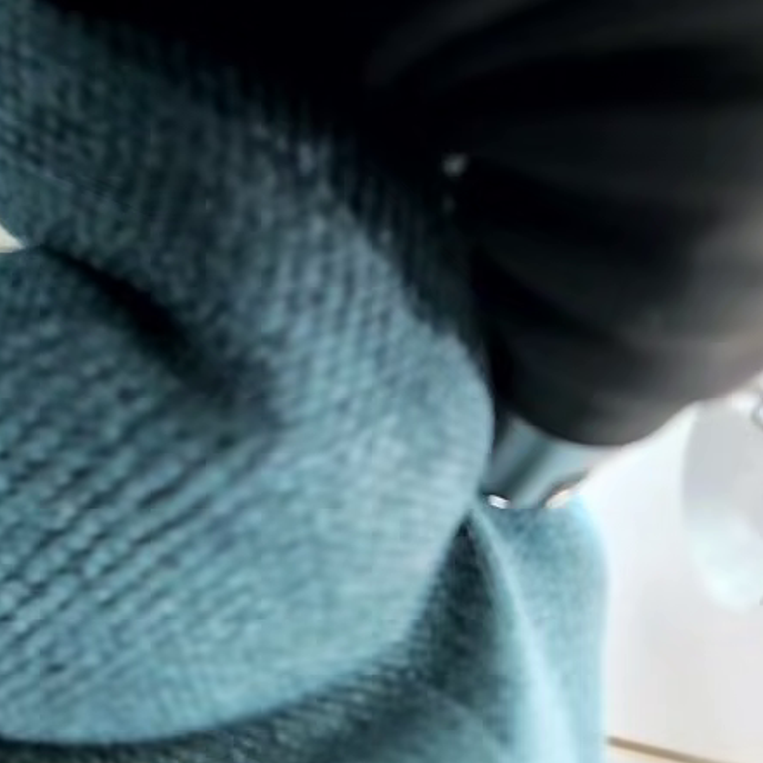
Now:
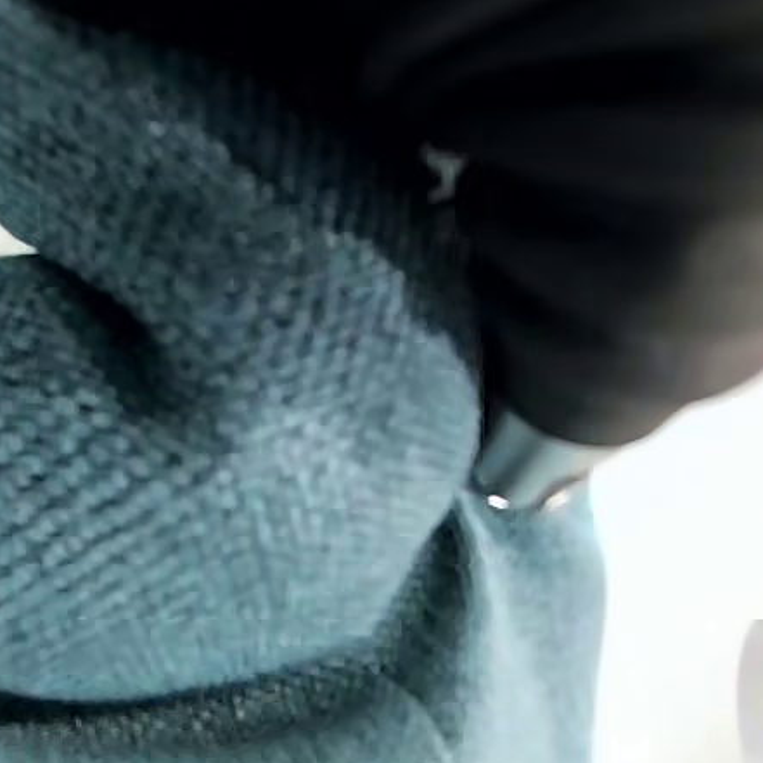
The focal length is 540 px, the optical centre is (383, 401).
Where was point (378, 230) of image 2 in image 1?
moved
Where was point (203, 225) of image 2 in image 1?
moved
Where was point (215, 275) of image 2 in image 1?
moved
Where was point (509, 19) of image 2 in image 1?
on the gripper
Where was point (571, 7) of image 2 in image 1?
on the gripper
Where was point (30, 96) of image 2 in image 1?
moved
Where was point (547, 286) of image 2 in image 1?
on the gripper
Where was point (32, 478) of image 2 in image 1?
moved
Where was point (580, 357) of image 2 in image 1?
on the gripper
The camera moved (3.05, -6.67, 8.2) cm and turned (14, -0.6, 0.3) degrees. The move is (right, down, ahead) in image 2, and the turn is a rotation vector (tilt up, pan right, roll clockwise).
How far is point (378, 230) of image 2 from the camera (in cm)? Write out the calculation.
Same point in image 1: it moved, so can't triangulate
Depth ≈ 6.4 cm
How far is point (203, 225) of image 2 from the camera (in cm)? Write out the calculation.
Same point in image 1: it moved, so can't triangulate
Depth ≈ 6.1 cm
